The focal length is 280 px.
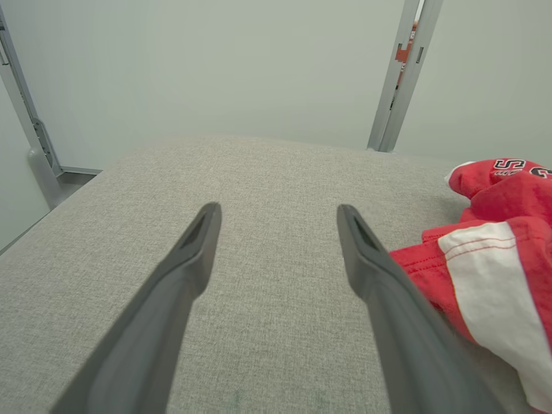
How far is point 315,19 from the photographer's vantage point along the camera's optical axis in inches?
23.99

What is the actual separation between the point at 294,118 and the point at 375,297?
71.5cm

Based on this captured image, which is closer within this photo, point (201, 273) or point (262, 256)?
point (201, 273)

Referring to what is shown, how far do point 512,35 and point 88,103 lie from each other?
1068mm

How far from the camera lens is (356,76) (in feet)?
2.20

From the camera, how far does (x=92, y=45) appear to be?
669mm

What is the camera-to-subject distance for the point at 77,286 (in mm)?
216

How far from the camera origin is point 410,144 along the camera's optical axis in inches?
29.75

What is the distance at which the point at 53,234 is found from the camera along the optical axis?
0.27 meters

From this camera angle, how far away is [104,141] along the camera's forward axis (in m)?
0.82

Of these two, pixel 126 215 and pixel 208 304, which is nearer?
pixel 208 304

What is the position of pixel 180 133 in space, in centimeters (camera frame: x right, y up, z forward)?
(-27.3, 21.2, 79.0)

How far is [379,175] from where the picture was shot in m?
0.38

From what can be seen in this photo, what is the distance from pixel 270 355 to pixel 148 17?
0.76 metres

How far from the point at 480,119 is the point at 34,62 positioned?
1179mm

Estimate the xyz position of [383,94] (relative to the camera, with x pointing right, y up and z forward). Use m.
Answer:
(0.266, 0.281, 0.690)

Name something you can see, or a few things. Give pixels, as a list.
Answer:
- garment (535, 241)

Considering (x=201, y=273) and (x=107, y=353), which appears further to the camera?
(x=201, y=273)
